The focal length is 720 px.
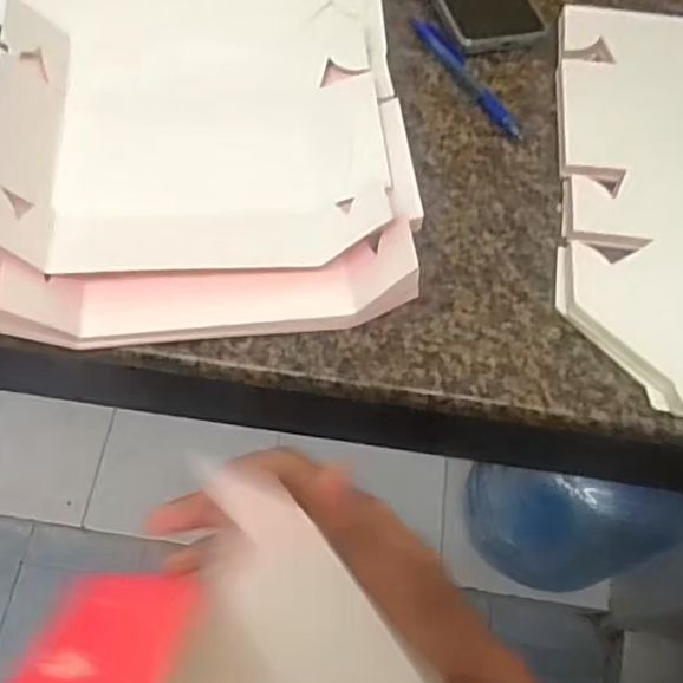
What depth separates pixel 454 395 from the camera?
448 millimetres

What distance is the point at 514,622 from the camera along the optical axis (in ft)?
3.769

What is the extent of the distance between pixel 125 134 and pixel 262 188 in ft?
0.348

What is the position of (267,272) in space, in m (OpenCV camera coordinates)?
(-0.049, -0.045, 0.471)

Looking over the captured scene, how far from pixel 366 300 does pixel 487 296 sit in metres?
0.088

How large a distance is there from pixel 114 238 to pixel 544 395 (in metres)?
0.292

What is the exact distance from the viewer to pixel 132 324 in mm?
447

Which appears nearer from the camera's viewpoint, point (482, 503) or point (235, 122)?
point (235, 122)

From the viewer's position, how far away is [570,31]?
1.938 feet

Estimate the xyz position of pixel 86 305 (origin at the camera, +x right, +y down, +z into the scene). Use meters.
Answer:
(-0.160, -0.022, 0.441)

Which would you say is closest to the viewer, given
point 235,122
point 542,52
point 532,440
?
point 235,122

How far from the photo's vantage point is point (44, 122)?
1.569 ft

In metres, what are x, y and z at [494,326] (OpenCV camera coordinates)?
(0.098, -0.009, 0.472)

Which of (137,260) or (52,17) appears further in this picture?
(52,17)

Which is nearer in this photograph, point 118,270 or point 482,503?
point 118,270

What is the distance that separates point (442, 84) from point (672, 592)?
828mm

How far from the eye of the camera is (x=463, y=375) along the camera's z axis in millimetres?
452

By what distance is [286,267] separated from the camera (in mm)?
470

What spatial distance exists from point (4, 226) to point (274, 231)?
16.9 centimetres

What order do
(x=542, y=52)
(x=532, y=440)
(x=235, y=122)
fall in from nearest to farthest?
1. (x=235, y=122)
2. (x=542, y=52)
3. (x=532, y=440)

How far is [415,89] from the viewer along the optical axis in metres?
0.569

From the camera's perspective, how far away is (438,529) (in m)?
1.216

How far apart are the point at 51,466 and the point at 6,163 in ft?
2.918
